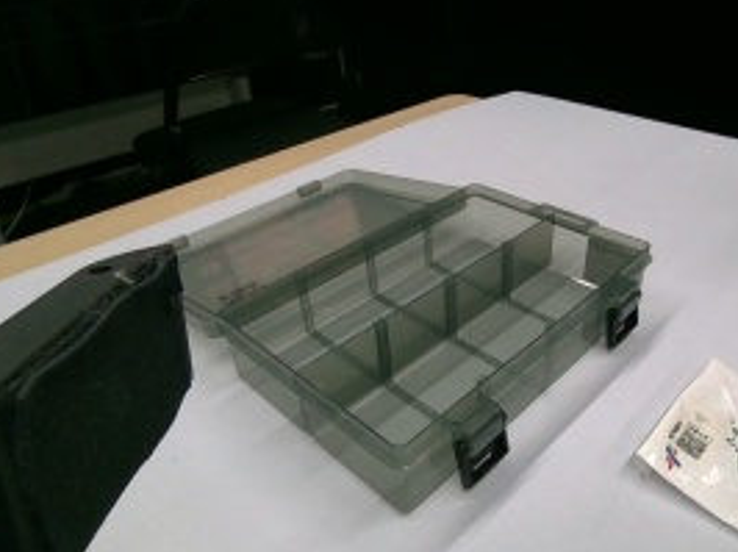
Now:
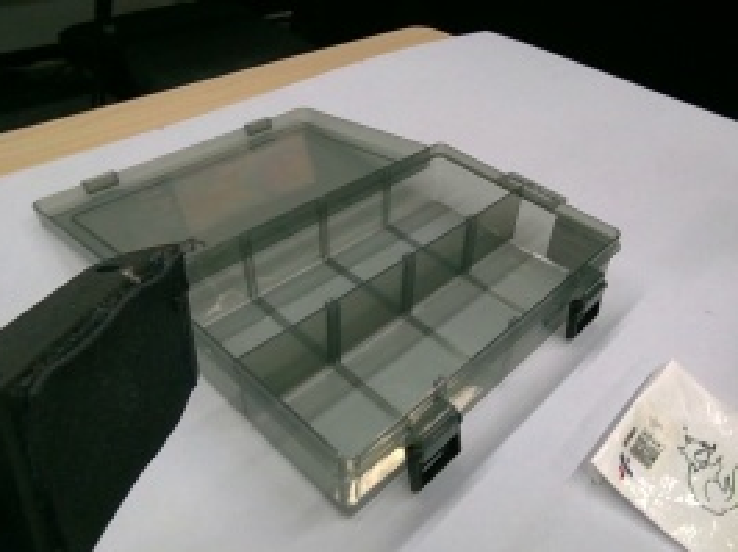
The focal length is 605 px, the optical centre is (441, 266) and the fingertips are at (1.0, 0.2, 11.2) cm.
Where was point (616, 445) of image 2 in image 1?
[661, 438]
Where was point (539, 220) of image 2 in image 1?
[575, 247]
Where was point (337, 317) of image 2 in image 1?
[385, 338]
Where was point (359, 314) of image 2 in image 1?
[408, 340]
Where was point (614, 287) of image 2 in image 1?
[651, 298]
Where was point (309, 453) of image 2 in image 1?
[368, 453]
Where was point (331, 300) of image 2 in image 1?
[378, 320]
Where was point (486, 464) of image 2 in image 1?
[535, 464]
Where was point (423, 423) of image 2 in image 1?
[467, 418]
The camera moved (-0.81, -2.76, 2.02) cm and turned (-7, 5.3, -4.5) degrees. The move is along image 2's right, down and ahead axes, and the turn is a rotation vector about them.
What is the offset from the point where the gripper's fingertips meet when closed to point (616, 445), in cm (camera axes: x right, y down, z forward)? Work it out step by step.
Same point in image 1: (661, 438)
Lens distortion: small
Corrected for the turn = (661, 438) rotated by (7, -5.3, 4.5) degrees = (584, 370)
Disparity in y = 370 − 445 = -75 px
Pixels from centre = 370 − 266 = 104 px
Depth = (focal length × move down − pixels from centre × move ahead) ÷ disparity = (605 × (-2.76) − 104 × 2.02) ÷ (-75) = (-1669.8 − 210.08) ÷ (-75) = -1879.88 ÷ (-75) = 25.1 cm
Right of the camera = (x − centre x) × depth ÷ focal length = (616 − 441) × 25.1 ÷ 605 = 7.3 cm
Down from the camera = (y − centre y) × depth ÷ focal length = (445 − 266) × 25.1 ÷ 605 = 7.4 cm
From the fingertips = (right, down, depth) − fingertips = (7.3, 7.4, 25.1) − (1.0, 0.2, 11.2) = (6.3, 7.2, 13.9) cm
Is that point where the fingertips would close? no
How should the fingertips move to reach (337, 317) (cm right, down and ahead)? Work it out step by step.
Same point in image 1: (385, 338)
Lens distortion: small
Corrected for the turn = (385, 338) rotated by (7, -5.3, 4.5) degrees = (326, 257)
Disparity in y = 257 − 317 = -60 px
Pixels from centre = 257 − 266 = -9 px
Depth = (focal length × move down − pixels from centre × move ahead) ÷ disparity = (605 × (-2.76) − (-9) × 2.02) ÷ (-60) = (-1669.8 − (-18.18)) ÷ (-60) = -1651.62 ÷ (-60) = 27.5 cm
Right of the camera = (x − centre x) × depth ÷ focal length = (337 − 441) × 27.5 ÷ 605 = -4.7 cm
Down from the camera = (y − centre y) × depth ÷ focal length = (317 − 266) × 27.5 ÷ 605 = 2.3 cm
From the fingertips = (right, down, depth) − fingertips = (-4.7, 2.3, 27.5) − (1.0, 0.2, 11.2) = (-5.7, 2.1, 16.3) cm
Is that point where the fingertips would close? no
